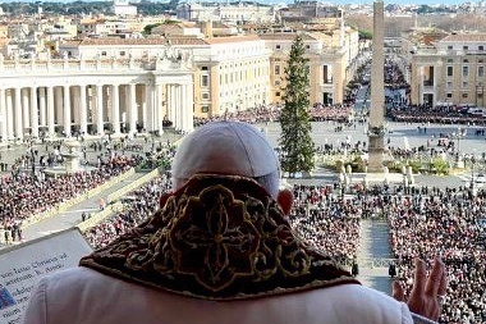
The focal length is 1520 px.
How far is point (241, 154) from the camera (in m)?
2.185
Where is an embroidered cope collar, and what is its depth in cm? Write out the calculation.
Location: (219, 247)
Opposite edges: (83, 258), (354, 281)
Size in the image = √((354 - 83)² + (281 - 258)²) = 272 px
Physical size ≈ 37.6 cm
Distance from the camera = focal length · physical size / size in the image = 1520 · 37.6 / 272 = 210.1 cm
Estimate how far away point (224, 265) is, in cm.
207.1
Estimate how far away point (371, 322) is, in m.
2.069
